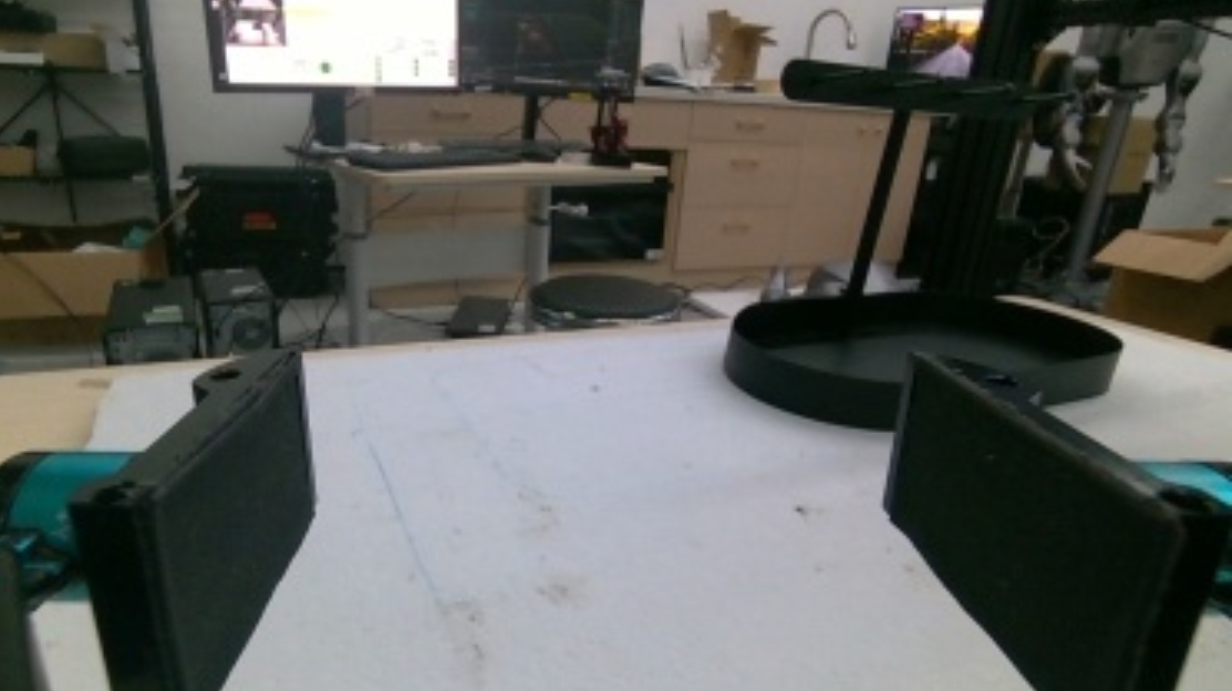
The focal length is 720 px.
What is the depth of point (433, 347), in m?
0.496
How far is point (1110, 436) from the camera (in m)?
0.408
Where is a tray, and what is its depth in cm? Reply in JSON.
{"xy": [841, 330], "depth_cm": 55.7}
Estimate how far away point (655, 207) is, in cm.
297.2
